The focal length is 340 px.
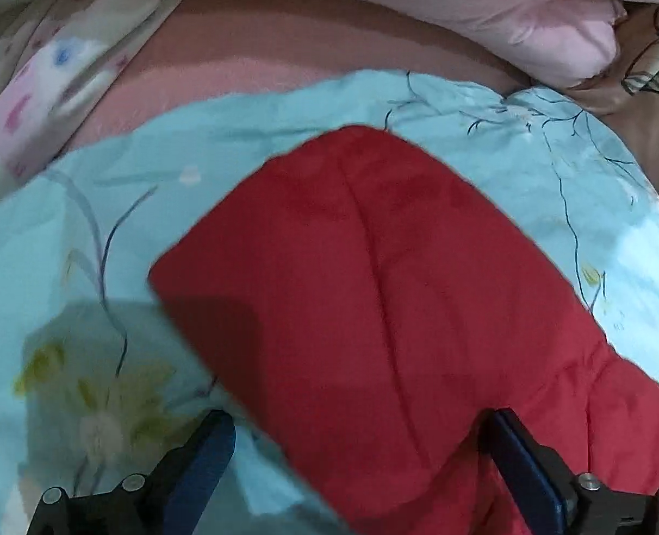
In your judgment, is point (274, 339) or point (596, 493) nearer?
point (596, 493)

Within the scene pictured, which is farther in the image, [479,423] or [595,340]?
[595,340]

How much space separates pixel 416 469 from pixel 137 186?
0.161m

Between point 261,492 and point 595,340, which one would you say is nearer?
point 261,492

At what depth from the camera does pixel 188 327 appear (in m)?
0.111

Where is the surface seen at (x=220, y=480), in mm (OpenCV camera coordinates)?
(-37, 67, 88)

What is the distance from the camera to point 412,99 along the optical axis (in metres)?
0.205

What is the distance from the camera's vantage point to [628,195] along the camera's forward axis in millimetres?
219

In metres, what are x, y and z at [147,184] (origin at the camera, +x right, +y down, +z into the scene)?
(-0.083, -0.040, 0.133)

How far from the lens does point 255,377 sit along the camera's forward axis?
10.5 cm

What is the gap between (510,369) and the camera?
0.113 metres

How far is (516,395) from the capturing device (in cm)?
11.0

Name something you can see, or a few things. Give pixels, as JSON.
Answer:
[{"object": "flowered cloth", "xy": [29, 89]}]

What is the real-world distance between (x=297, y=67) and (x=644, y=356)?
0.993 ft

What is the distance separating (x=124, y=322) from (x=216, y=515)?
0.074 metres

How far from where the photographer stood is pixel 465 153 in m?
0.196

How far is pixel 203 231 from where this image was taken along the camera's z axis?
126mm

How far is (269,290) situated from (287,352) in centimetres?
2.2
